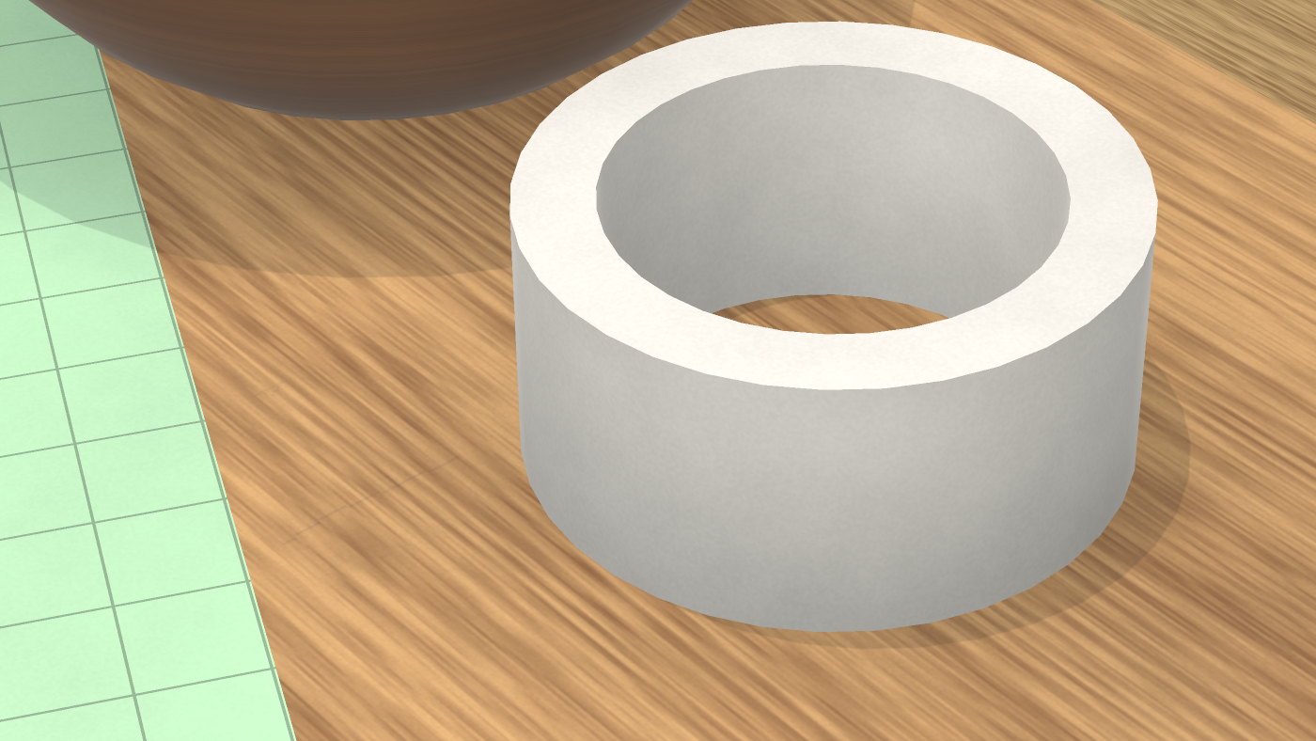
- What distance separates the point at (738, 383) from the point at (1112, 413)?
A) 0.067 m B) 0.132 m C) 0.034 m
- A)
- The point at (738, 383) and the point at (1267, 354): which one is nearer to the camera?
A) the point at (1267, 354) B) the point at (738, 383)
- B)
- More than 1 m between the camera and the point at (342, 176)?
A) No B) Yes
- A)
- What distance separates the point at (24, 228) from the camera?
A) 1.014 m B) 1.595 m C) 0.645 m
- C)
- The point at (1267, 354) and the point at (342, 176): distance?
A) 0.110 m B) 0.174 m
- B)
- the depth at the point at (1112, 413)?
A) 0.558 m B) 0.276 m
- A)
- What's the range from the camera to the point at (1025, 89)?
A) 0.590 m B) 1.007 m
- A)
